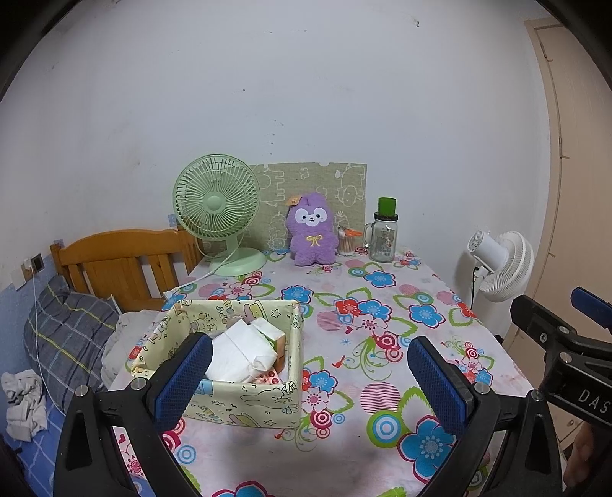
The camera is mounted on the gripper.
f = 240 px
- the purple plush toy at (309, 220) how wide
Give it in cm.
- 12.3 centimeters.
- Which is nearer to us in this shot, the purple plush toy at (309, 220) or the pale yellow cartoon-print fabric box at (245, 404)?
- The pale yellow cartoon-print fabric box.
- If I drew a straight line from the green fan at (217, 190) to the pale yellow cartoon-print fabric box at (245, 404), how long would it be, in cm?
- 44.8 centimeters.
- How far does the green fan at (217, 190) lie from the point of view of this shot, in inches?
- 19.3 inches.
